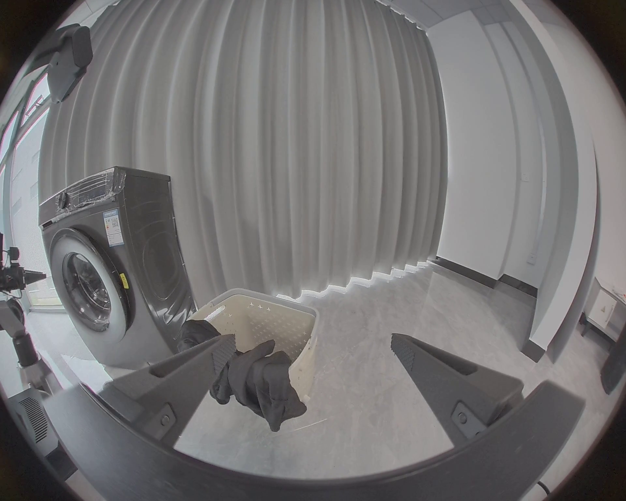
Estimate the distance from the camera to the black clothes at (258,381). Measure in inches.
Roughly 11.2 inches from the viewpoint.
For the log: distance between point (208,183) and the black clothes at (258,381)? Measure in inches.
34.0 inches
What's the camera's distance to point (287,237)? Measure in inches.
Around 39.3 inches.
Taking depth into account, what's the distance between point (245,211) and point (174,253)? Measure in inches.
Best guess: 17.0 inches.
